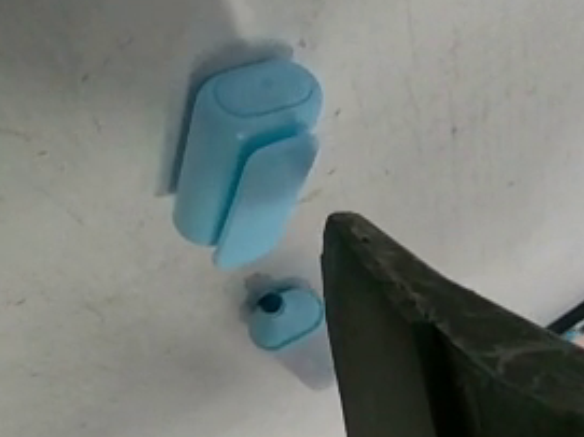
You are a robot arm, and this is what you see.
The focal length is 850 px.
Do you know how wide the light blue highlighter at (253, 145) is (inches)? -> 0.9
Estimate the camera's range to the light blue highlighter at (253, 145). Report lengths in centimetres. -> 14.4
